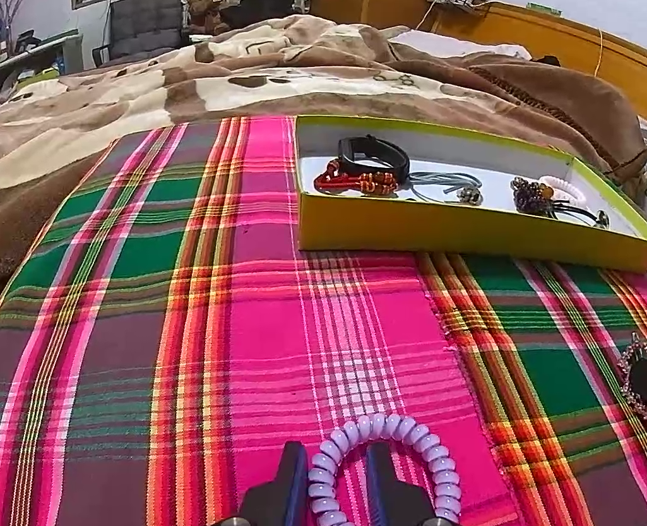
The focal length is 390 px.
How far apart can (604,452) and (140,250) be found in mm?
258

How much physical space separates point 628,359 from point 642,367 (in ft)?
0.07

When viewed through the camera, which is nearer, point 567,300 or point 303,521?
point 303,521

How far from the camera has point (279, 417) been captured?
132 mm

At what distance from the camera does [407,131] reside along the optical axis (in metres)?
0.32

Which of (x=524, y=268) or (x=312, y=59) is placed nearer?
(x=524, y=268)

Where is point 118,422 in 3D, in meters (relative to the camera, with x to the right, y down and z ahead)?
(-0.079, 0.056, 0.123)

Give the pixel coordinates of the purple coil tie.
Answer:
(322, 476)

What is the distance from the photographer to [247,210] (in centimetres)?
24.3

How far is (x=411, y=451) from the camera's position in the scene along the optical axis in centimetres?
12.3

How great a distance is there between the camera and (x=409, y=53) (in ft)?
4.24

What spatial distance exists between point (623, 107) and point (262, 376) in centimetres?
103.2

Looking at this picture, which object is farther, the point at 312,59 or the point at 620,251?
the point at 312,59

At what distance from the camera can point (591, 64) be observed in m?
1.07

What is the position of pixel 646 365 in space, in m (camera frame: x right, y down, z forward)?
(0.157, 0.039, 0.136)

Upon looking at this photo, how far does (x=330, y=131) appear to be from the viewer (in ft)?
1.04

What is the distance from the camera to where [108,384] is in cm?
13.6

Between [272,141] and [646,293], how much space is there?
0.34 m
